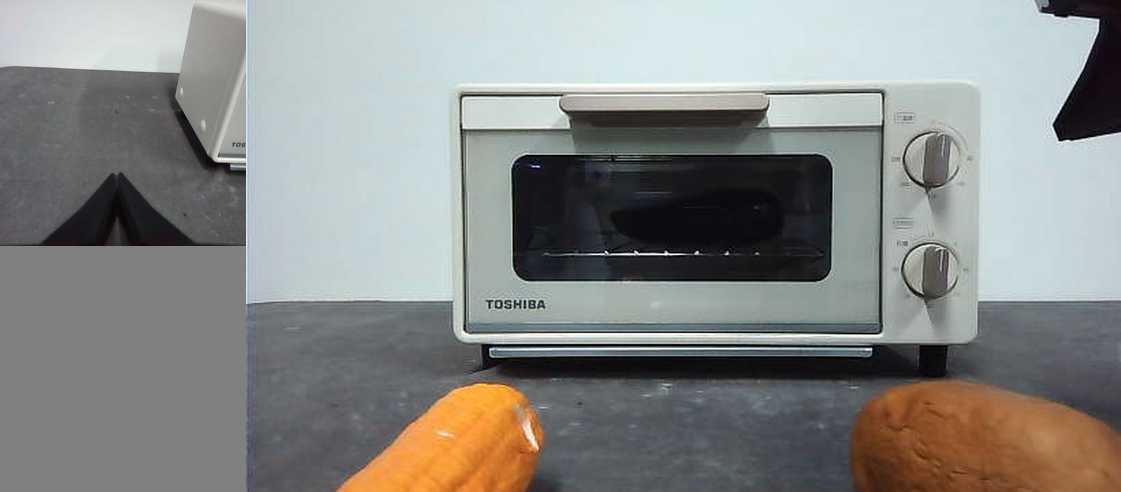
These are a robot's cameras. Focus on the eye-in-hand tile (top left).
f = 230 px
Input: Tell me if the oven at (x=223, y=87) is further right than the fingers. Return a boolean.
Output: True
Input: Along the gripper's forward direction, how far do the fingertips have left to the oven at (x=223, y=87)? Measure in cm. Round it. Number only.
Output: 17
